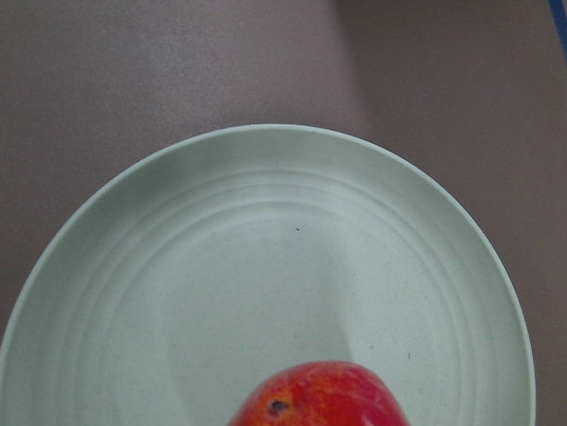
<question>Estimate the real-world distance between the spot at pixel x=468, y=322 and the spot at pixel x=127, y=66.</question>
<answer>Approx. 21.5 cm</answer>
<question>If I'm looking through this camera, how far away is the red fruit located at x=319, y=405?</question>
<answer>Approx. 18.0 cm</answer>
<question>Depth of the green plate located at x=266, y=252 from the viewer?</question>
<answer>Approx. 21.4 cm</answer>
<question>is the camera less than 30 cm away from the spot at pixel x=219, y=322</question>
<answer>Yep</answer>
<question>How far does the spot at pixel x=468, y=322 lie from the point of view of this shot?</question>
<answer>Approx. 21.7 cm</answer>
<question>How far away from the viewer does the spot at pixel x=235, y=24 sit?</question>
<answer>Approx. 24.1 cm</answer>
